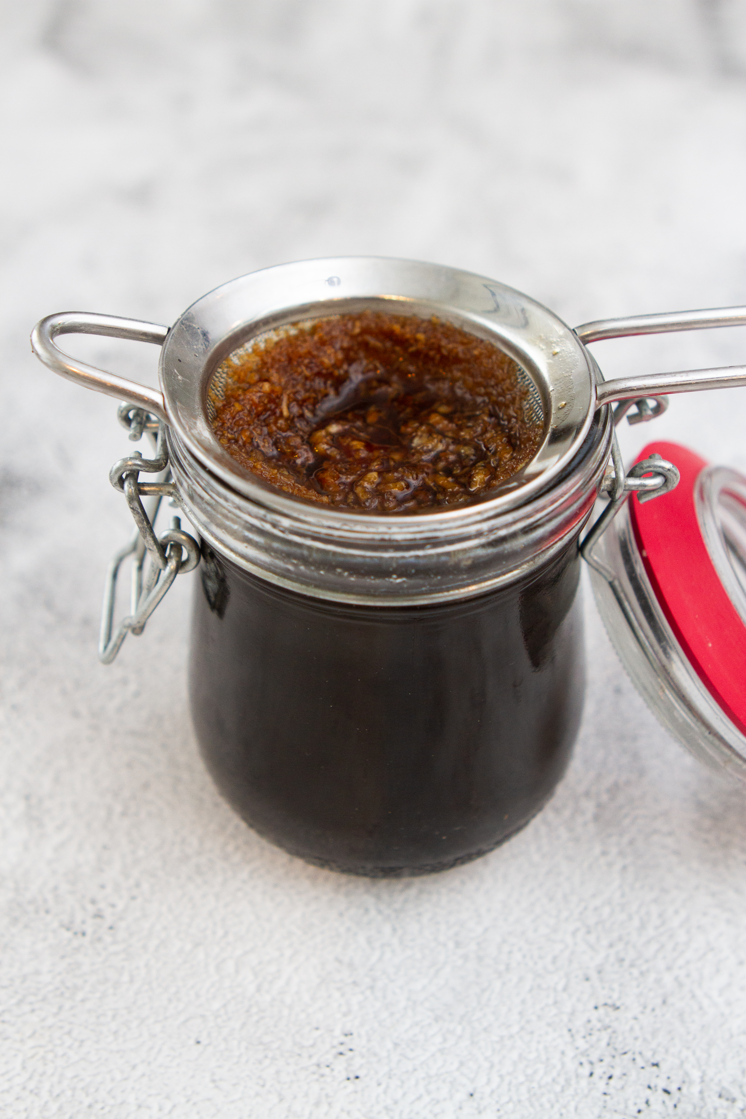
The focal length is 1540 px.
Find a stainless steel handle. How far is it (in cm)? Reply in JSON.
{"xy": [91, 370], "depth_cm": 27.9}
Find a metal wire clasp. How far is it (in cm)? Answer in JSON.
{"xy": [146, 538], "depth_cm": 29.4}
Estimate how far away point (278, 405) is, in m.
0.306
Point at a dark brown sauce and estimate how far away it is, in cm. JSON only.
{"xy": [385, 716], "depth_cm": 29.0}
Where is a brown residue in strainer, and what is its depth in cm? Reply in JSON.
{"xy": [376, 412], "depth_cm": 31.3}
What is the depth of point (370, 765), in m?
0.297
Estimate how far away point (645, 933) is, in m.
0.329
